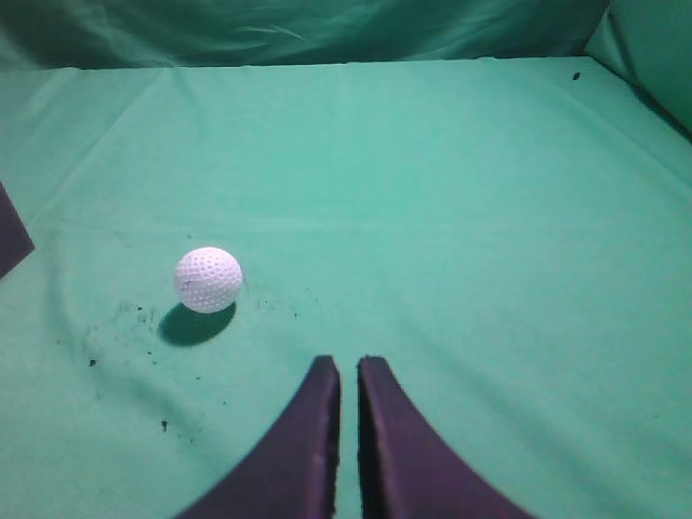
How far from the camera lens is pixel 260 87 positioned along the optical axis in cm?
63.4

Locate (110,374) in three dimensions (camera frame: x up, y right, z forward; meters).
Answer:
(-0.073, -0.129, 0.290)

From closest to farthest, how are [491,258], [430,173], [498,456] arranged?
1. [498,456]
2. [491,258]
3. [430,173]

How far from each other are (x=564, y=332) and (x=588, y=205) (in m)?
0.137

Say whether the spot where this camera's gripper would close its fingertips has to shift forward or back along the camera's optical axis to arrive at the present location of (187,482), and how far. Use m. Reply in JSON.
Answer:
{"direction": "forward", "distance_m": 0.117}

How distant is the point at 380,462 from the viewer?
0.241 ft

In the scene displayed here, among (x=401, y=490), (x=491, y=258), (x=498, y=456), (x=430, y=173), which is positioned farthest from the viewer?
(x=430, y=173)

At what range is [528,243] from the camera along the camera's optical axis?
36.1 centimetres

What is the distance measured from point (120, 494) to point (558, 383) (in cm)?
21.2

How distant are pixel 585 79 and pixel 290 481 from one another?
0.623 metres

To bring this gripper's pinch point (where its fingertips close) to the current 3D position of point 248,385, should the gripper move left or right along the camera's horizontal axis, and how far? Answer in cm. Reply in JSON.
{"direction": "left", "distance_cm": 5.1}

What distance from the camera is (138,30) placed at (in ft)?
2.245

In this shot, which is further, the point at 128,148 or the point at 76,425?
the point at 128,148

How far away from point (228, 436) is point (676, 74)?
0.477 metres

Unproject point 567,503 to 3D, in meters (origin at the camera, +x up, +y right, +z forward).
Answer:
(-0.109, 0.090, 0.221)

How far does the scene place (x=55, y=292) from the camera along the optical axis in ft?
1.138

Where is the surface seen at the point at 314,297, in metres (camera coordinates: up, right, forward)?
(-0.036, -0.021, 0.329)

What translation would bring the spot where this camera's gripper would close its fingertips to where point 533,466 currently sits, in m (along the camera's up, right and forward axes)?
(-0.074, 0.082, 0.113)

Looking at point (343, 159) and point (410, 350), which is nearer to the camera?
point (410, 350)

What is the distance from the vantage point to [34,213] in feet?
1.409

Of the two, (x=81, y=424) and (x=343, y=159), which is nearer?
(x=81, y=424)

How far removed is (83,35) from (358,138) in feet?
1.411

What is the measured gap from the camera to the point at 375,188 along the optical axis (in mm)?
430

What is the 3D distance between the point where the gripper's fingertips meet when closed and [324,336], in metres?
0.185

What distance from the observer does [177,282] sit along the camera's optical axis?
1.011 feet

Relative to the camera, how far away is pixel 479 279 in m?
0.335

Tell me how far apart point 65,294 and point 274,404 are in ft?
0.561
